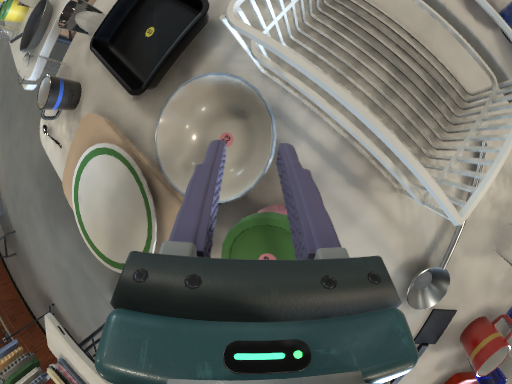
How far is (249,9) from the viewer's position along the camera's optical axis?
28.3 cm

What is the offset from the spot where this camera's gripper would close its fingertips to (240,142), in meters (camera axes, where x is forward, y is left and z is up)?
(0.155, 0.019, 0.041)

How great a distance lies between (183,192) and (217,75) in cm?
15.3

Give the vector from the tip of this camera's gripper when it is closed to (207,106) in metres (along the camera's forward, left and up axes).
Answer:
(0.141, 0.066, 0.092)

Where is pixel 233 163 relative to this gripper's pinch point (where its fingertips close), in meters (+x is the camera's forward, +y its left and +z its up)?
(0.162, 0.029, 0.012)

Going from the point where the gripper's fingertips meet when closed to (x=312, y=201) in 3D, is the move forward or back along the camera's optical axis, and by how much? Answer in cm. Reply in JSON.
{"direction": "back", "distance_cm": 6.0}

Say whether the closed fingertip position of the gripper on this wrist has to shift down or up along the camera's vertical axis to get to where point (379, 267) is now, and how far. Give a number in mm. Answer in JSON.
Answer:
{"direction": "down", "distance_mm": 53}

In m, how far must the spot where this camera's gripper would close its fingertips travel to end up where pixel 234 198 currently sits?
0.11

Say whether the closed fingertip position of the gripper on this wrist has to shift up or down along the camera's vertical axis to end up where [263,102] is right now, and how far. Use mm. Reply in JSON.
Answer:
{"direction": "up", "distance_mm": 71}

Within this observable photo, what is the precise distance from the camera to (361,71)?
0.27 metres

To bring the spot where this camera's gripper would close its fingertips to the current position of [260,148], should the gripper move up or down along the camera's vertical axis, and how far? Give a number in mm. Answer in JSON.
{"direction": "up", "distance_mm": 28}

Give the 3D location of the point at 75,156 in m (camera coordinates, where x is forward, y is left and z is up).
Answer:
(0.386, 0.389, 0.076)

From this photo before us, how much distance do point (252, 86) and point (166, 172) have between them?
156 millimetres

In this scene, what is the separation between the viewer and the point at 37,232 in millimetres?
1869

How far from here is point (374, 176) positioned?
28.6 cm

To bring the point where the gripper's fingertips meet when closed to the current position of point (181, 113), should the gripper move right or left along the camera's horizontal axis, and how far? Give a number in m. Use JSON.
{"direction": "left", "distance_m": 0.101}

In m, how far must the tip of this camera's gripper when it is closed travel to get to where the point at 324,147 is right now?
0.17

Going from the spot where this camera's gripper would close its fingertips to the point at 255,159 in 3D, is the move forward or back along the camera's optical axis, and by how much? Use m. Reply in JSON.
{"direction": "forward", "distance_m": 0.138}

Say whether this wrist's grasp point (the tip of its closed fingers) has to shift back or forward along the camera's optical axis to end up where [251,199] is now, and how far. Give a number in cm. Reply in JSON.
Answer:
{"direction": "forward", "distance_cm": 16.9}

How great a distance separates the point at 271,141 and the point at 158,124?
15.3 centimetres
